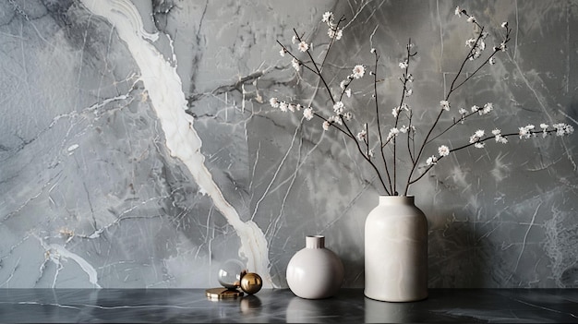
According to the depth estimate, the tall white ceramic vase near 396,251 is 5.8 feet from the camera.
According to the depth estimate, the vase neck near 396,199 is 5.9 feet from the camera.
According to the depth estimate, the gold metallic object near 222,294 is 6.0 feet from the camera.
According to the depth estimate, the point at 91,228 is 6.4 feet from the camera.
